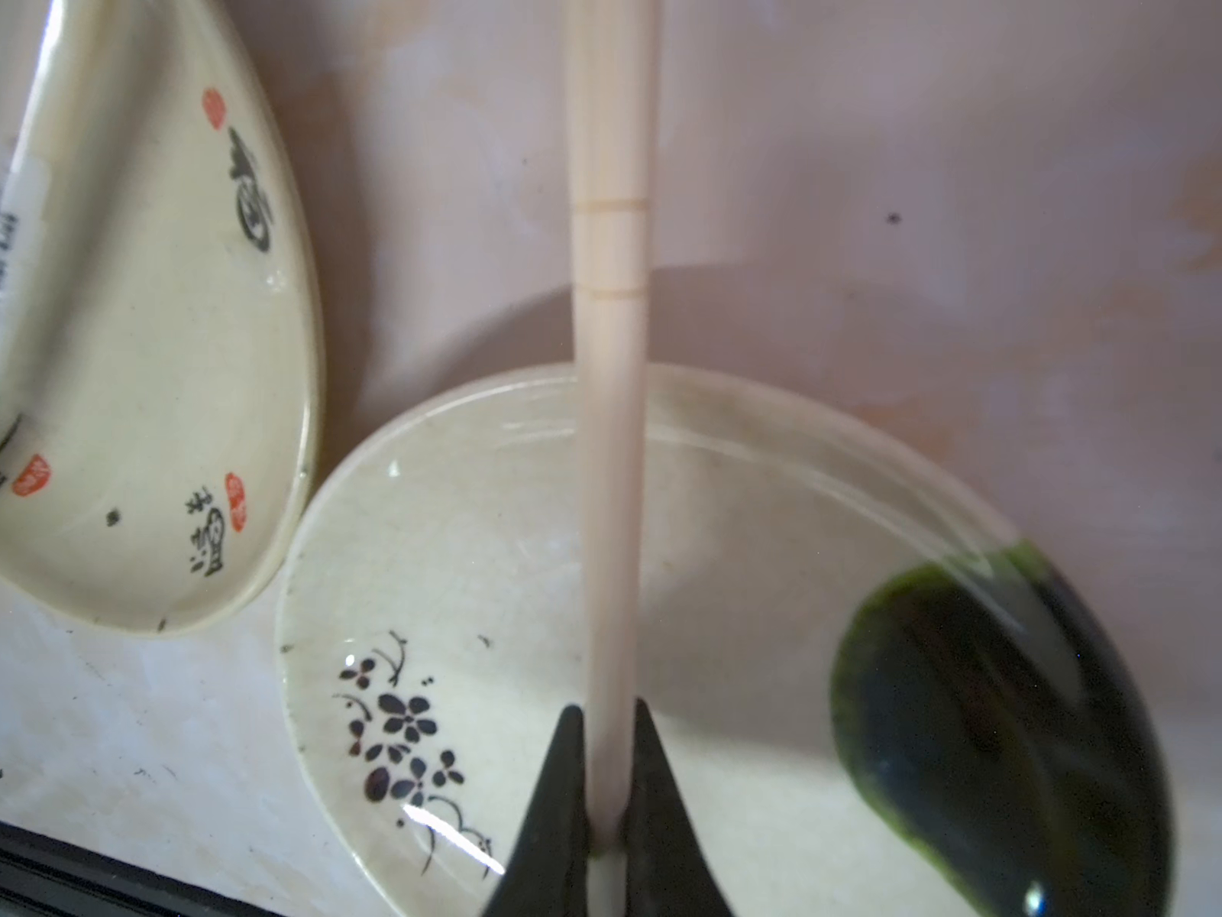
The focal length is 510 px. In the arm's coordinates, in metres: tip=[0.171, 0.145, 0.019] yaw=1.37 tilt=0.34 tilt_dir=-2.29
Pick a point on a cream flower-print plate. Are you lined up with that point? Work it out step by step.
Cream flower-print plate: pixel (463, 556)
Going straight down, the gripper lands at: (619, 707)
Offset right in the image: about -0.030 m
Offset up in the image: about 0.029 m
Image right, in the arm's axes = (cos(yaw), sin(yaw)) = (cos(1.37), sin(1.37)) = (0.199, 0.980)
Image up, in the arm's axes = (-sin(yaw), cos(yaw)) = (-0.980, 0.199)
Move = offset right * image right + offset up * image up = -0.030 * (0.199, 0.980) + 0.029 * (-0.980, 0.199) = (-0.034, -0.024) m
New position = tip + move = (0.171, 0.145) + (-0.034, -0.024) = (0.137, 0.121) m
Length of the move = sqrt((-0.034)^2 + (-0.024)^2) = 0.042 m
Lined up (within 0.02 m)? 0.042 >= 0.02, so no
